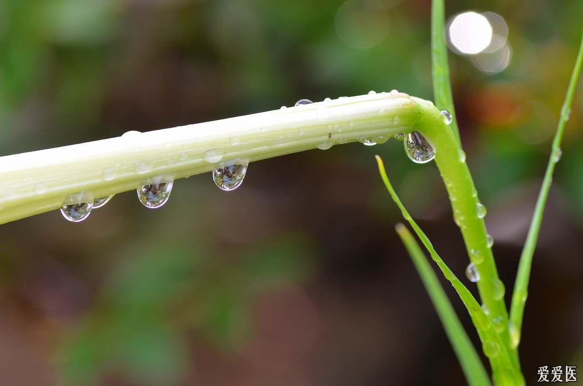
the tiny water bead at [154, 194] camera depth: 62 millimetres
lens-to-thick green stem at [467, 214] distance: 69 millimetres
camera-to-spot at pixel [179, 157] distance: 58 millimetres
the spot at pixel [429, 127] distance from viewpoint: 65 millimetres
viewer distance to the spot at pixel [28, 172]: 56 millimetres
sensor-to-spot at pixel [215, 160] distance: 58 millimetres
